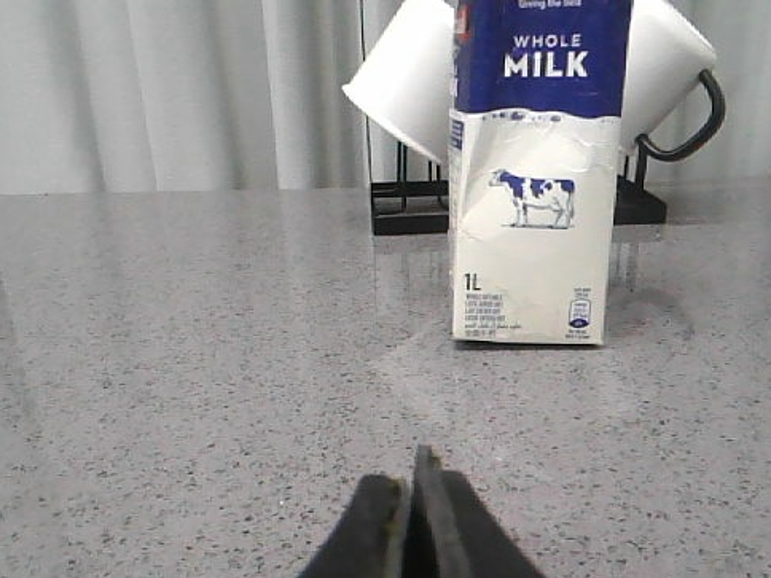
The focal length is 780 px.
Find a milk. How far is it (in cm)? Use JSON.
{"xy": [539, 62], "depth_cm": 33.3}
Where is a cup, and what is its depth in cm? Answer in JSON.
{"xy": [400, 83], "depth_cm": 52.2}
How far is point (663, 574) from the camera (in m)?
0.231
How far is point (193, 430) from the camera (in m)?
0.322
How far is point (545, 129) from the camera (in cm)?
34.2
